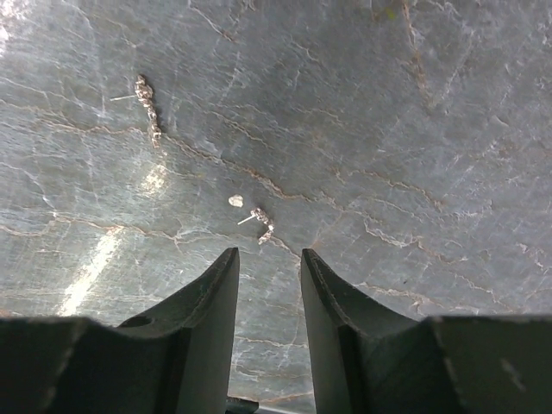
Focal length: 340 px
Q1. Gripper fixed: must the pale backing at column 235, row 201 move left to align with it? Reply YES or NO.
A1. NO.

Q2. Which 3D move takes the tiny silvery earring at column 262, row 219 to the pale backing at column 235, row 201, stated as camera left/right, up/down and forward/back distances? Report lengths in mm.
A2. 13 to the left, 9 up and 9 back

